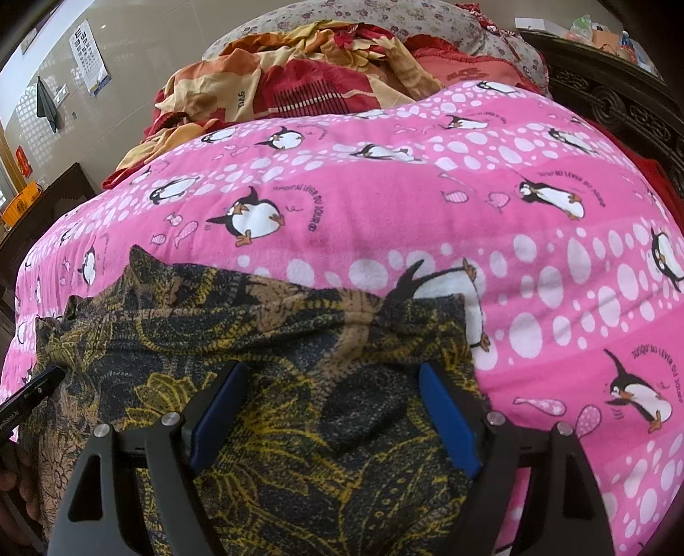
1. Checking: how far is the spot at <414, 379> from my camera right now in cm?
9.8
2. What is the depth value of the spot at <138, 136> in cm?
89.2
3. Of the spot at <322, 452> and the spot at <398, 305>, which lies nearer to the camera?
spot at <322, 452>
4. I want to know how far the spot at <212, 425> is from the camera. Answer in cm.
6.7
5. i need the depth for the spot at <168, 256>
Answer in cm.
13.7
